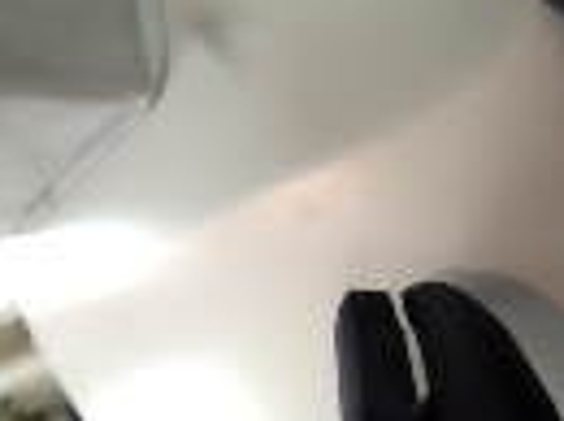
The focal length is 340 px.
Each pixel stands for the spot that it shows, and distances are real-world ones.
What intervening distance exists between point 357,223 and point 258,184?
0.075 ft

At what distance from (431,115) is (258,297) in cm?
5.3

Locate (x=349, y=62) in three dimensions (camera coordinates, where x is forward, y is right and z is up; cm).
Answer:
(5.8, 1.2, 2.7)

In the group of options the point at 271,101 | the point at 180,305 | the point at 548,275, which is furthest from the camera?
the point at 180,305

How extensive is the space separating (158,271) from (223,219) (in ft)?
0.104

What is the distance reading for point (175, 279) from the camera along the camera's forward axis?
0.091 m

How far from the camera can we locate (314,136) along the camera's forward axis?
6.4cm

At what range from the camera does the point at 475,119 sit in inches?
1.97

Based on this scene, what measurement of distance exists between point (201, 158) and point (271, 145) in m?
0.019

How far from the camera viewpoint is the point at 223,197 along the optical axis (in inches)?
3.03

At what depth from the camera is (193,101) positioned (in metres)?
0.076

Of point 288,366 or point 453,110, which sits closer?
point 453,110

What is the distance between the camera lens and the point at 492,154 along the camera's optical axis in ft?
0.163

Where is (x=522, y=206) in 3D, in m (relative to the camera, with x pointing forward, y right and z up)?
(0.048, 0.039, 0.001)

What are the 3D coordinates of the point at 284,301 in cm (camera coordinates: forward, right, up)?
(7.3, 0.1, -2.0)

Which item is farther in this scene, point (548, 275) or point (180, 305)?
point (180, 305)

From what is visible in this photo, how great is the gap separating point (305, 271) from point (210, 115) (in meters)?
0.041

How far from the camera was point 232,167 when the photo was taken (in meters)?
0.074

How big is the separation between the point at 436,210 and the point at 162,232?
0.069 m

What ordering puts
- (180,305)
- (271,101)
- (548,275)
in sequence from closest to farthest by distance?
(548,275)
(271,101)
(180,305)

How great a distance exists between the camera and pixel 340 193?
2.49 inches

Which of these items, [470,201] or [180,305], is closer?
[470,201]

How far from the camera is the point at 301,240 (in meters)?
0.069
